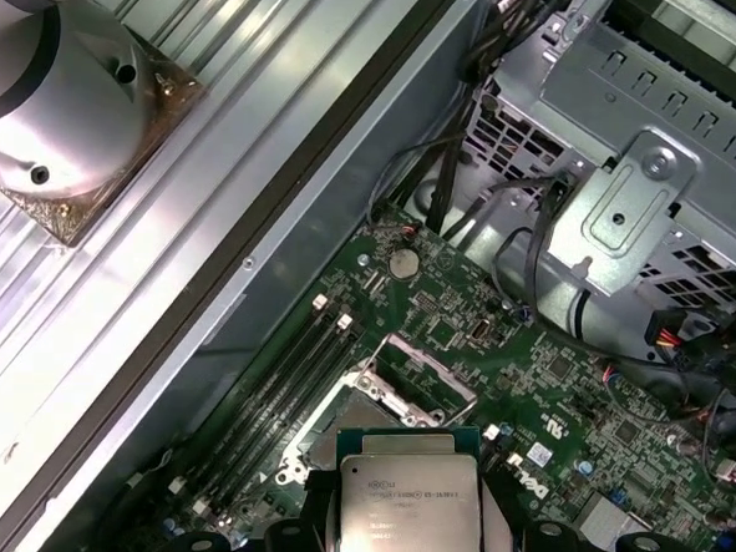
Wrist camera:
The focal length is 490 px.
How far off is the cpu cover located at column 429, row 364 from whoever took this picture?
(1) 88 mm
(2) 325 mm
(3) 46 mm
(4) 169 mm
(2) 325 mm
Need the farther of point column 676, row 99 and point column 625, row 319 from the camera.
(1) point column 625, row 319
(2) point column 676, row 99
(1) point column 625, row 319
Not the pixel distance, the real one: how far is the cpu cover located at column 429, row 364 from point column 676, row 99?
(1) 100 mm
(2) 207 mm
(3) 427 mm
(2) 207 mm
